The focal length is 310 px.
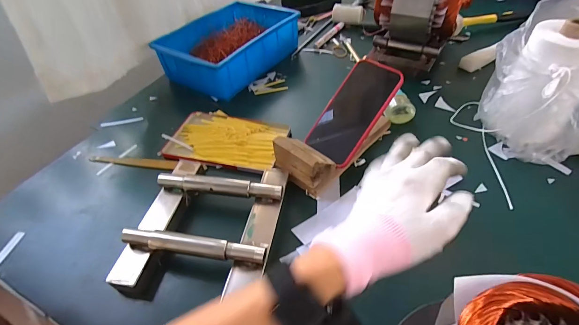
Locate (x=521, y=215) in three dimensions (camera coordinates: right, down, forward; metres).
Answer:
(0.303, 0.070, 0.401)

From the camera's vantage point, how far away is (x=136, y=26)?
0.672 meters

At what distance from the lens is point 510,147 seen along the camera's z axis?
47.7cm

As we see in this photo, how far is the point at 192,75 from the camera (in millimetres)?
636

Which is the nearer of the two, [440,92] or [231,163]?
[231,163]

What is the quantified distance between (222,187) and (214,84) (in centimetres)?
27.6

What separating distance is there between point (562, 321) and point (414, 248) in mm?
107

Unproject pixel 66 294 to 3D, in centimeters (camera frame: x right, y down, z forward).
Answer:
(-27.6, 16.4, 39.2)

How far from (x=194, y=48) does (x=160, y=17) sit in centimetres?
8.6

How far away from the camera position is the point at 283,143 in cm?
44.5

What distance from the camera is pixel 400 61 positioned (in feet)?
2.077

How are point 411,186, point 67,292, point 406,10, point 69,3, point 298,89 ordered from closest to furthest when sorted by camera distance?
point 411,186
point 67,292
point 69,3
point 406,10
point 298,89

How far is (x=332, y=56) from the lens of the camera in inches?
28.90

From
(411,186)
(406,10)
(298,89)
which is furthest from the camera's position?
(298,89)

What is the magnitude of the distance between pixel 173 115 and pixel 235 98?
17.3 cm

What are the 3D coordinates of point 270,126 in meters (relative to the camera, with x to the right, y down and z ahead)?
(-0.034, -0.065, 0.567)

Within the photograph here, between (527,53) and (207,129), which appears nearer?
(527,53)

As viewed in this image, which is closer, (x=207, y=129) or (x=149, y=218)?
(x=149, y=218)

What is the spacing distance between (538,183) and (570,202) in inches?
1.66

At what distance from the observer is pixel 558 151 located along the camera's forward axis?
1.486 ft

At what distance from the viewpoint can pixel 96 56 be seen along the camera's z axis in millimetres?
539

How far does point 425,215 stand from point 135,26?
2.255 feet

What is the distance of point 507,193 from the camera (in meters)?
0.422
